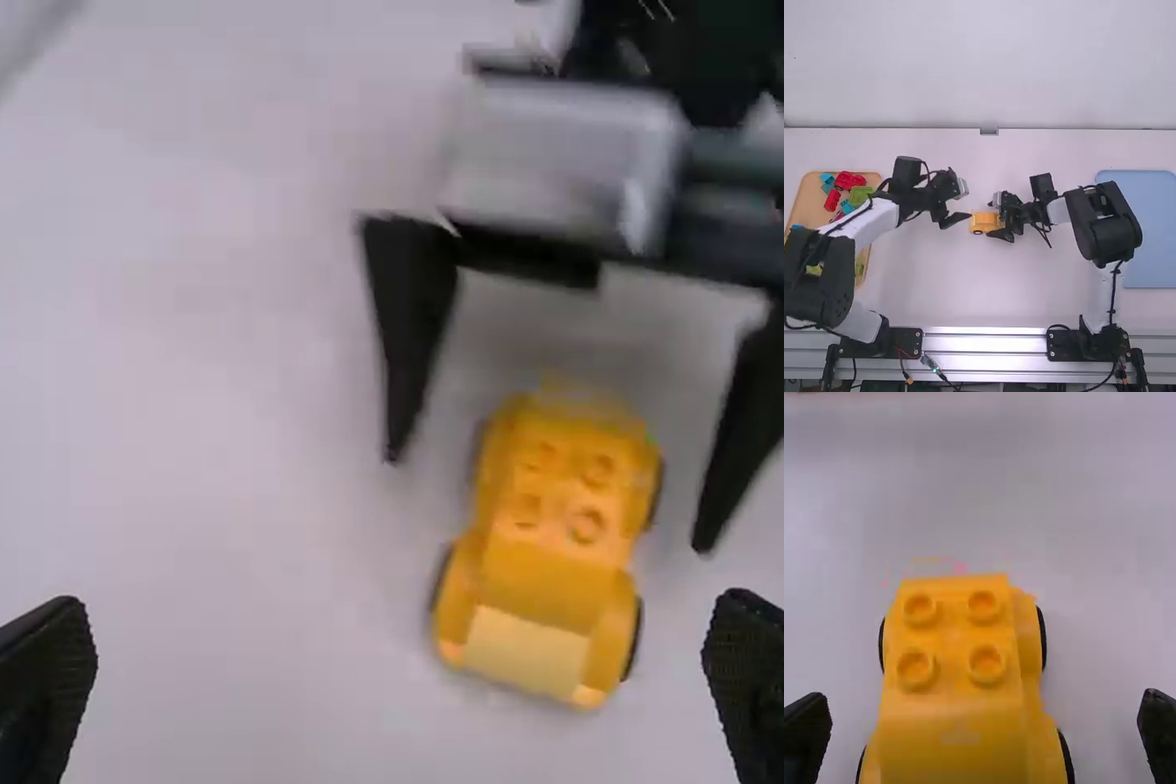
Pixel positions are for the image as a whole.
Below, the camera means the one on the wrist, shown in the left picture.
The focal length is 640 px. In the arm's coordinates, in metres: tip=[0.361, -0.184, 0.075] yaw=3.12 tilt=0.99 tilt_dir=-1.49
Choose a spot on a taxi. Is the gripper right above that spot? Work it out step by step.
Taxi: pixel (547, 557)
Spot straight below the gripper: (458, 698)
Error right in the image ≈ 0.028 m
Error up in the image ≈ 0.030 m
Image right, in the arm's axes = (cos(yaw), sin(yaw)) = (cos(3.12), sin(3.12)) = (-1.000, 0.022)
Image up, in the arm's axes = (-sin(yaw), cos(yaw)) = (-0.022, -1.000)
Move = error right · image right + error up · image up = 0.028 · (-1.000, 0.022) + 0.030 · (-0.022, -1.000) = (-0.029, -0.029) m
Goal = tip + move = (0.361, -0.184) + (-0.029, -0.029) = (0.332, -0.213) m
Length of the move = √((-0.029)² + (-0.029)²) = 0.041 m
Lined up (within 0.02 m)? 0.041 ≥ 0.02, so no
